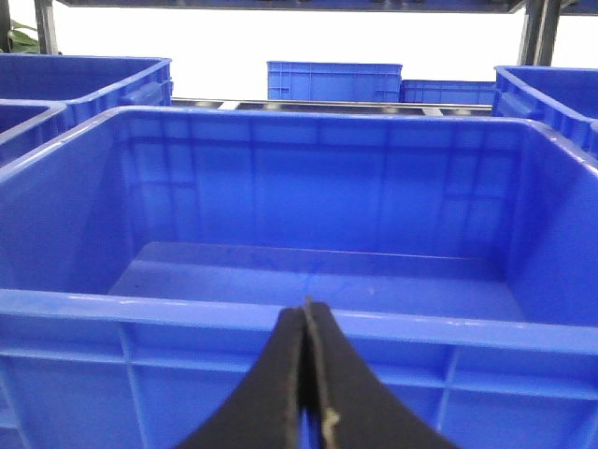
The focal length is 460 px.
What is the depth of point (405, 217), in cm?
50.2
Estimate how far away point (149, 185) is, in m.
0.511
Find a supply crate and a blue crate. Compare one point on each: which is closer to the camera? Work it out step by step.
Supply crate: at (521, 91), depth: about 61.5 cm
Blue crate: at (320, 81), depth: about 148.5 cm
Comparison: 61.5 < 148.5
Closer to the camera: supply crate
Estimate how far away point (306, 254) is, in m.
0.523
